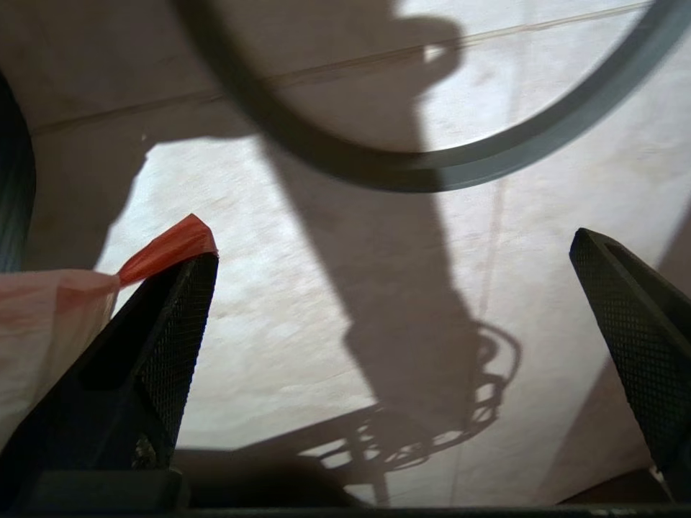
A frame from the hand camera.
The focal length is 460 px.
Q: Between the spot at pixel (574,152) and the spot at pixel (544,241), what's closest to the camera?
A: the spot at pixel (574,152)
Q: Compare the depth of the spot at pixel (619,145) and the spot at pixel (423,356). Which is farther?
A: the spot at pixel (423,356)
Q: In this picture, how far from the camera is the spot at pixel (203,42)? Roughly is fine.
A: 19 cm
Q: i need the depth for the spot at pixel (184,197)
Roughly is fine.
A: 24 cm
Q: How far from the camera would you say the spot at pixel (304,449) is? Roughly is fine.
A: 46 cm
